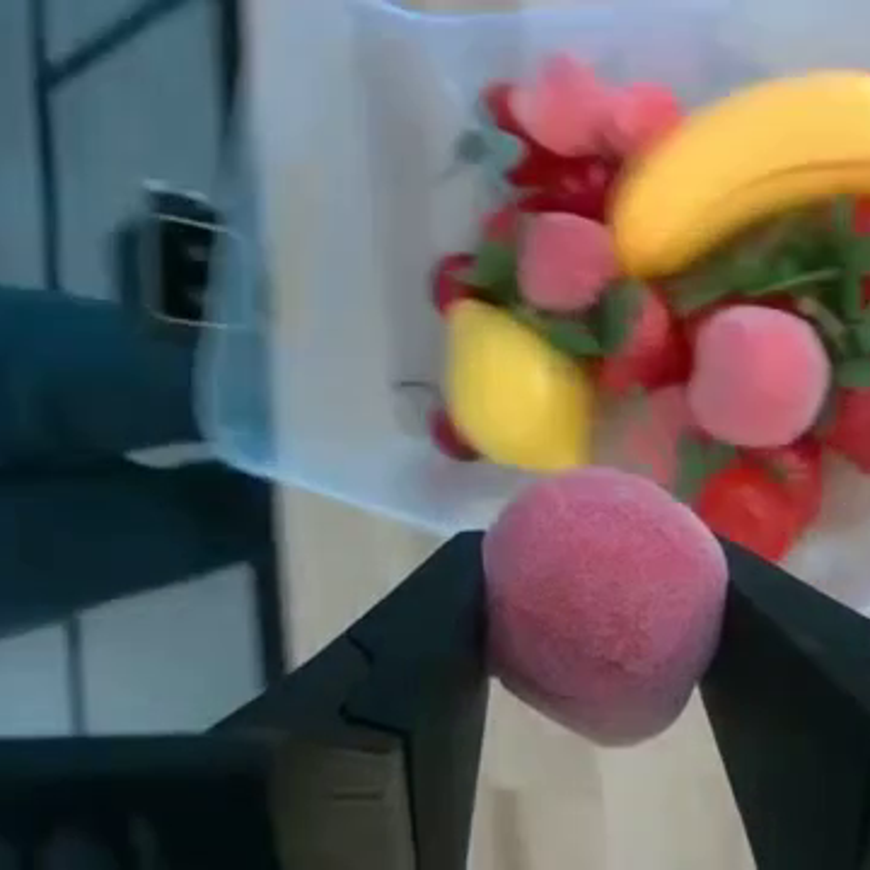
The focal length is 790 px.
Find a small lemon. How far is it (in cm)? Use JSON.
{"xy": [511, 387], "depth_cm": 22.5}
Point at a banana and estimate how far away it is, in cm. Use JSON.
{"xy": [779, 158], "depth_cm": 19.5}
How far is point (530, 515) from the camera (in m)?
0.092
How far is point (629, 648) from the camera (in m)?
0.084
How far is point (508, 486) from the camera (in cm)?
27.6
